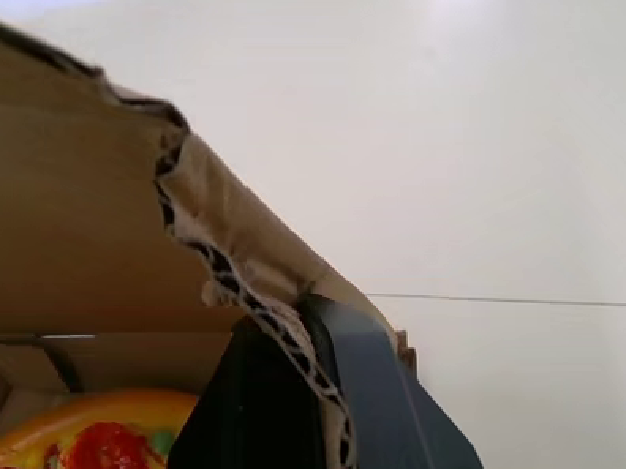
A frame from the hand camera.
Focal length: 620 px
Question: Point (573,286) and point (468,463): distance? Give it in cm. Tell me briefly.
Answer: They're about 21.8 centimeters apart.

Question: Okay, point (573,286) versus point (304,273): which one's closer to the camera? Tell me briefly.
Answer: Point (304,273) is the nearer one.

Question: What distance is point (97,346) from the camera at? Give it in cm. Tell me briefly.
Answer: Approximately 23.4 centimeters.

